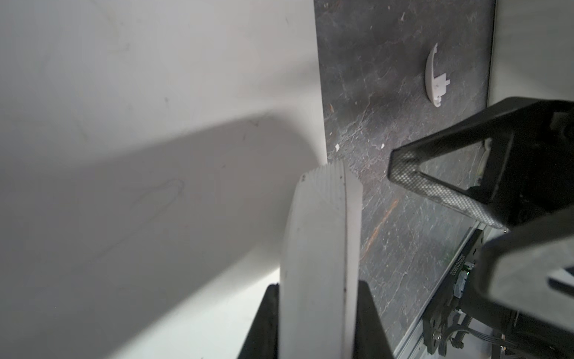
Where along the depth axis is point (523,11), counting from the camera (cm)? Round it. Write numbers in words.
Twenty-seven centimetres

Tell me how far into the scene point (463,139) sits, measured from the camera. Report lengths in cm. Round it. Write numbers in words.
Eleven centimetres

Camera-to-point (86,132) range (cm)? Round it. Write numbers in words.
Eight centimetres

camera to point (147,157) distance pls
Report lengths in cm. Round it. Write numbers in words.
Nine centimetres

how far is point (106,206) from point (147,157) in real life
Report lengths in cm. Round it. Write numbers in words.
Two centimetres

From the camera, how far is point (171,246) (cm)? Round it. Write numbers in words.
Ten centimetres

